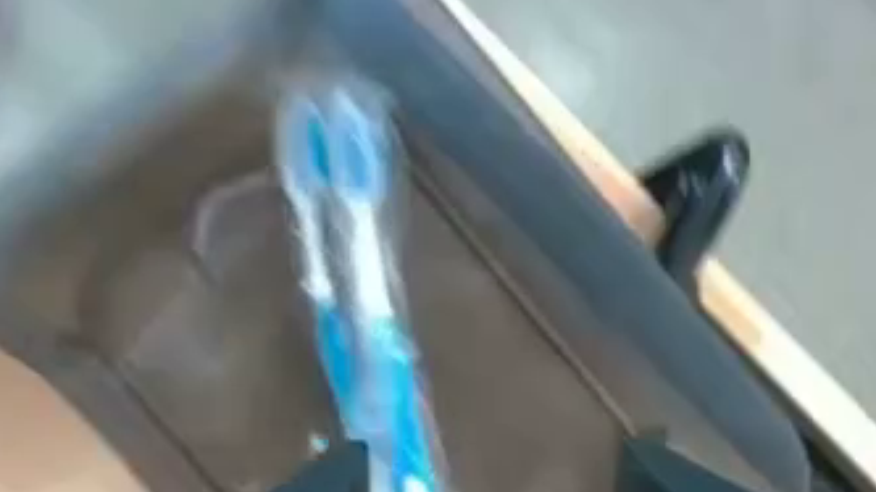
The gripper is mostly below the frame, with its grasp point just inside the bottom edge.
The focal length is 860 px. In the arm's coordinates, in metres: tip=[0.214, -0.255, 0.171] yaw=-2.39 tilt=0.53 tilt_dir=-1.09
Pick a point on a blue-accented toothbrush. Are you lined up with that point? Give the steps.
Blue-accented toothbrush: pixel (382, 398)
Going straight down, the gripper lands at: (392, 473)
Offset right in the image ≈ -0.003 m
Offset up in the image ≈ 0.022 m
Image right, in the arm's axes = (cos(yaw), sin(yaw)) = (cos(-2.39), sin(-2.39)) = (-0.731, -0.683)
Image up, in the arm's axes = (-sin(yaw), cos(yaw)) = (0.683, -0.731)
Move = offset right × image right + offset up × image up = -0.003 × (-0.731, -0.683) + 0.022 × (0.683, -0.731) = (0.017, -0.014) m
Target = tip + move = (0.214, -0.255) + (0.017, -0.014) = (0.231, -0.269) m
Distance to move = √(0.017² + (-0.014)²) = 0.022 m
Lined up (within 0.02 m)? 0.022 ≥ 0.02, so no
